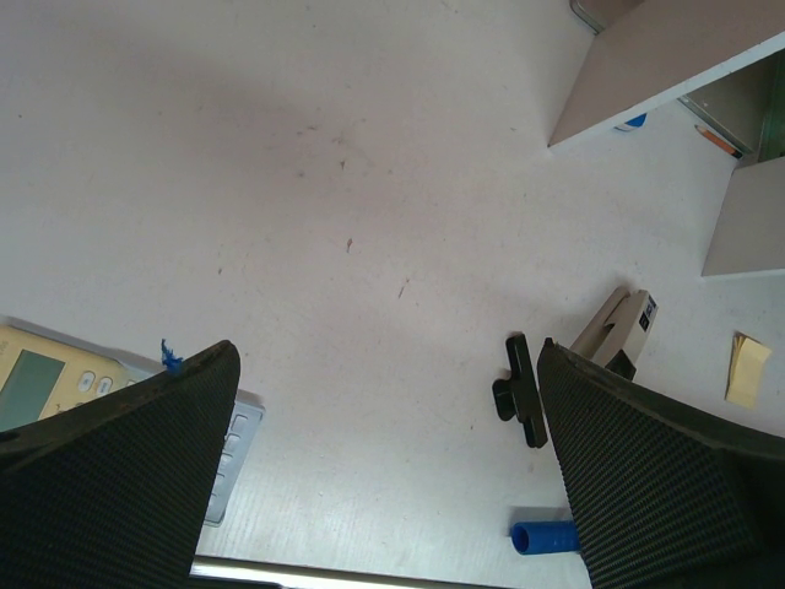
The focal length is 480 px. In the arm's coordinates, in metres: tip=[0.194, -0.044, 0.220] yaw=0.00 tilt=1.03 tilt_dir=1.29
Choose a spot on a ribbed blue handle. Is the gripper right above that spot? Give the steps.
Ribbed blue handle: at (532, 536)
Where the gripper would land: (266, 343)
Error right in the image ≈ 0.211 m
Error up in the image ≈ -0.158 m
Image right, in the arm's axes = (cos(yaw), sin(yaw)) = (cos(0.00), sin(0.00)) = (1.000, 0.000)
Image up, in the arm's axes = (-sin(yaw), cos(yaw)) = (0.000, 1.000)
Move = error right × image right + error up × image up = 0.211 × (1.000, 0.000) + (-0.158) × (0.000, 1.000) = (0.211, -0.158) m
Target = tip + move = (0.194, -0.044) + (0.211, -0.158) = (0.405, -0.202) m
Length of the move = √(0.211² + (-0.158)²) = 0.264 m
Lined up (within 0.02 m)? 0.264 ≥ 0.02, so no
